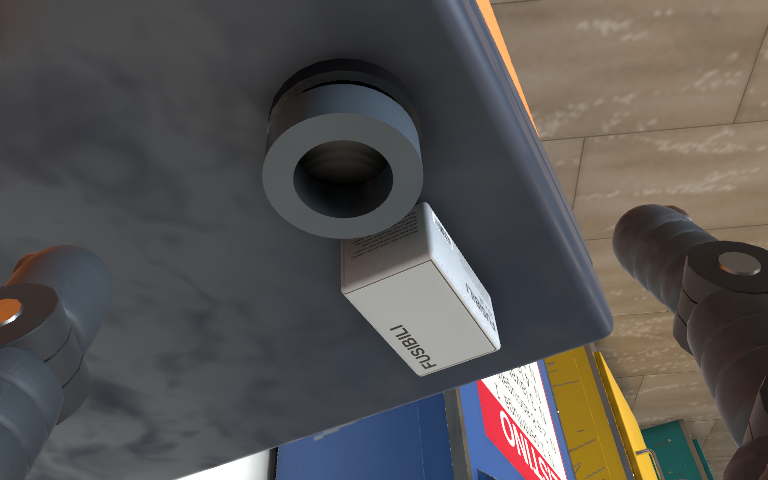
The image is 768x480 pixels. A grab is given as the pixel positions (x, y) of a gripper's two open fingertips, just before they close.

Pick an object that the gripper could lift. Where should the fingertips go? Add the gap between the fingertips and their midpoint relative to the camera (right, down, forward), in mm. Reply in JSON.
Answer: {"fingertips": [[231, 139], [454, 141]], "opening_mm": 70, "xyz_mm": [-12, -31, 206]}

